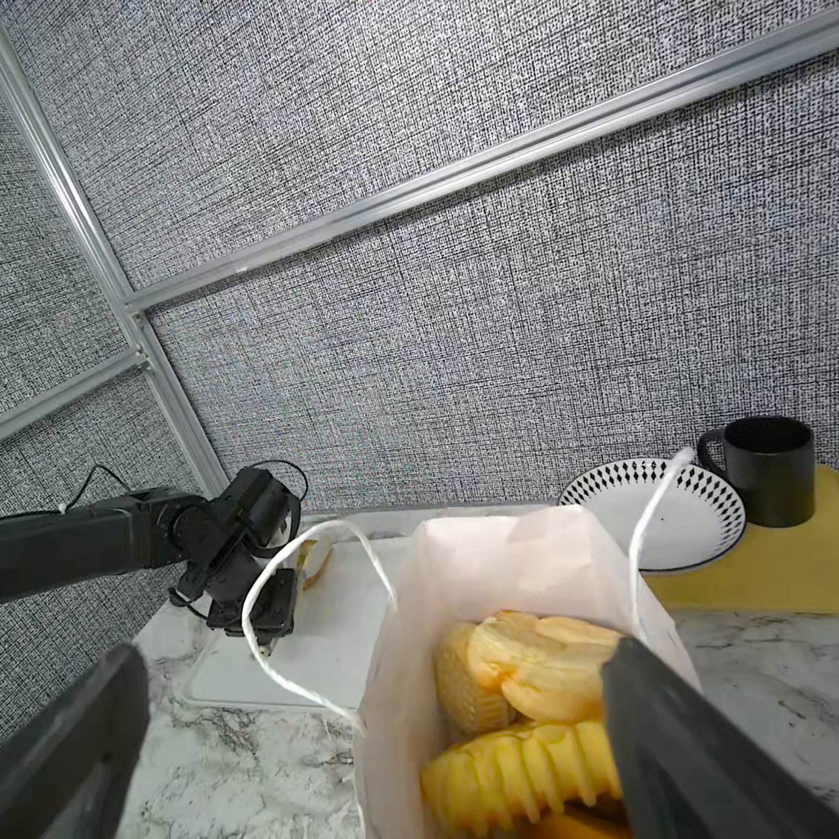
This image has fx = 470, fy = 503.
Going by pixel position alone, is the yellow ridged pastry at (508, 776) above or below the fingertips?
Below
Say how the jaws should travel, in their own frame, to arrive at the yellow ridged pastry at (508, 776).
Right 0.073 m, down 0.195 m, forward 0.083 m
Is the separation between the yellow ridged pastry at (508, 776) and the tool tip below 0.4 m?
Yes
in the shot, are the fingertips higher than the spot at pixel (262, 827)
Yes
